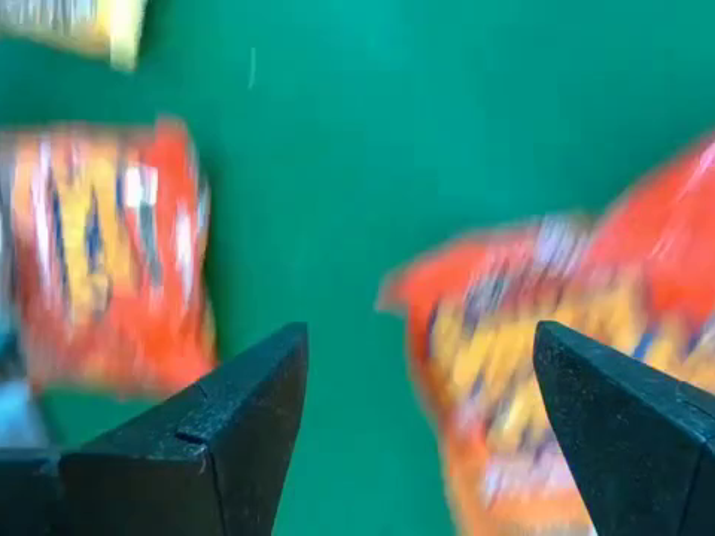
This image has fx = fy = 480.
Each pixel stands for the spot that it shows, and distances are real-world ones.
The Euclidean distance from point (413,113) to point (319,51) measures 2.1 inches.
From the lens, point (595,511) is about 3.2 inches away.
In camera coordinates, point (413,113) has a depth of 7.5 inches.
